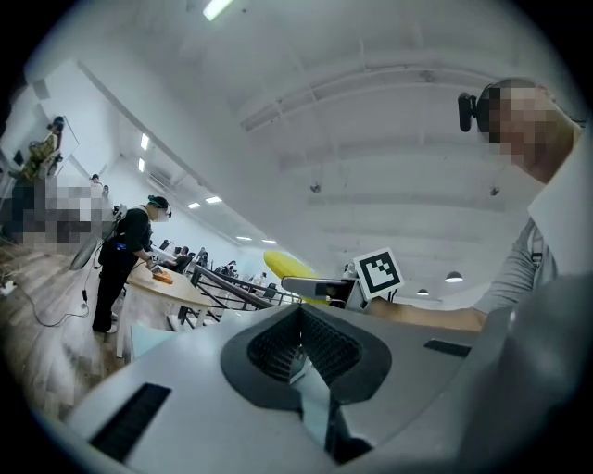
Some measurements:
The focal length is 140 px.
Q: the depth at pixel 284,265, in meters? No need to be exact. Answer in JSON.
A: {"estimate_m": 0.25}
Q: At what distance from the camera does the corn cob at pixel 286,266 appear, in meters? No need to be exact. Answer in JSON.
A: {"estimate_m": 0.25}
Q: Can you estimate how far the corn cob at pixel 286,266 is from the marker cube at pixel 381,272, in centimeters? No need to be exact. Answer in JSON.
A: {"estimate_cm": 16}
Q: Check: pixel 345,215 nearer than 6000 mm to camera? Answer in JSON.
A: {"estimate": true}
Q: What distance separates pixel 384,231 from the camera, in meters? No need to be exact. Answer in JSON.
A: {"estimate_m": 3.95}
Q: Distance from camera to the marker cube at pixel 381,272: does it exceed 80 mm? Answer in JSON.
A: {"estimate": true}
